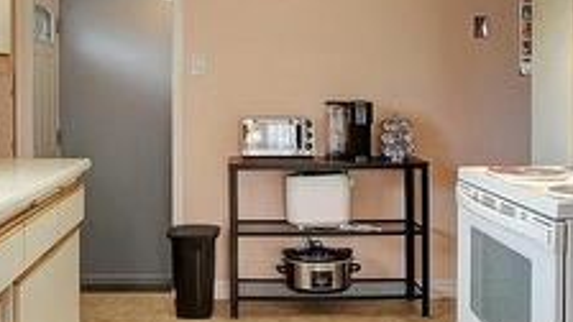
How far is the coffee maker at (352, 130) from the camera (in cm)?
376.2
